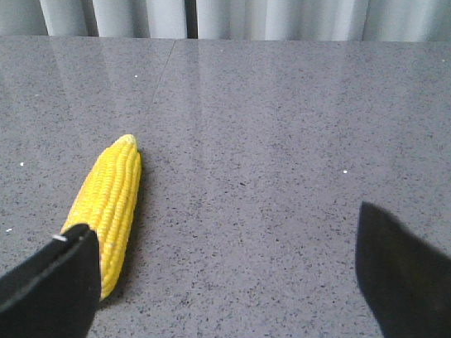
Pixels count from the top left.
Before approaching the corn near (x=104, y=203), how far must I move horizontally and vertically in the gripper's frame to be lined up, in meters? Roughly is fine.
It's 0.10 m to the left and 0.09 m down.
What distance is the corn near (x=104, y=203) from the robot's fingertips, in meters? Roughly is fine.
Estimated at 0.22 m.
